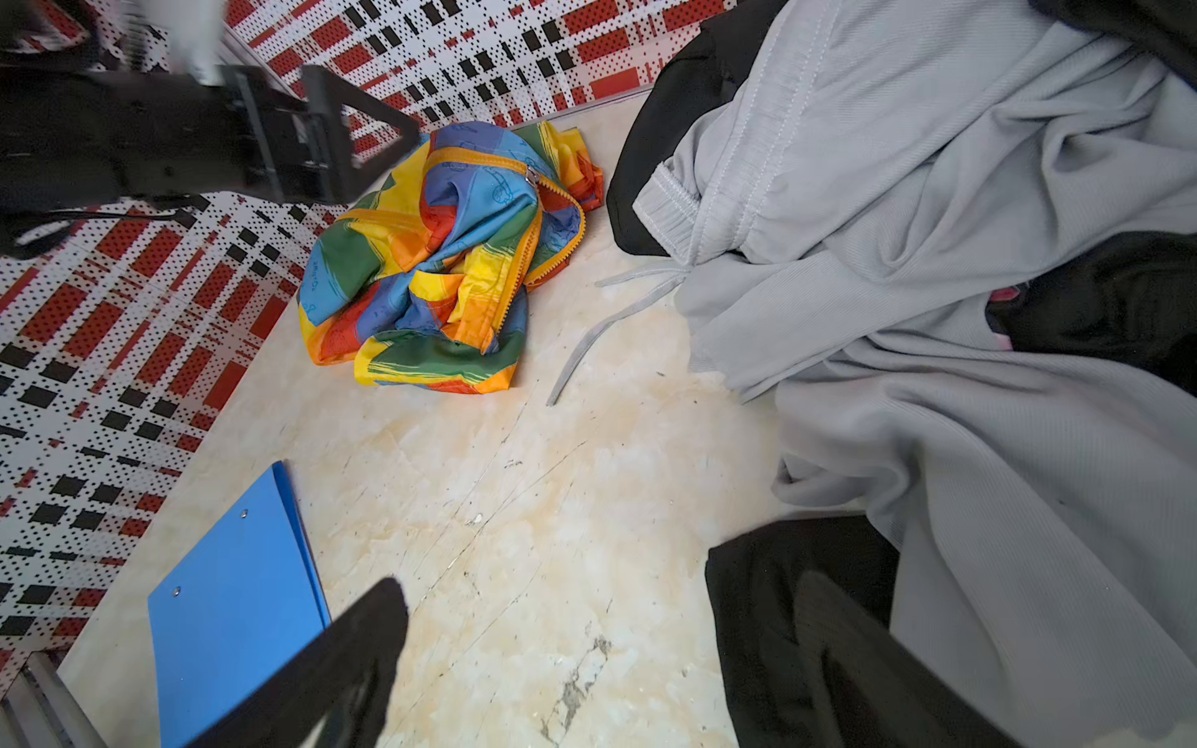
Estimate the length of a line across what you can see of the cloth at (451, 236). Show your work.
Actual size ≈ 23.0 cm
Endpoints: (377, 383), (505, 130)
Size in the image = √((505 − 377)² + (383 − 130)²) = 284 px
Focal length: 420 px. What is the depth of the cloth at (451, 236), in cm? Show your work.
Distance from the camera = focal length × actual size ÷ size in the image = 420 × 23.0 ÷ 284 = 34.0 cm
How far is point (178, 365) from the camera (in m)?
0.588
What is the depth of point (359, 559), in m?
0.344
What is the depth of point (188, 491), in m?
0.502
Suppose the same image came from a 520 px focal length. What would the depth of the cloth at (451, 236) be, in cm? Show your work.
Distance from the camera = focal length × actual size ÷ size in the image = 520 × 23.0 ÷ 284 = 42.1 cm
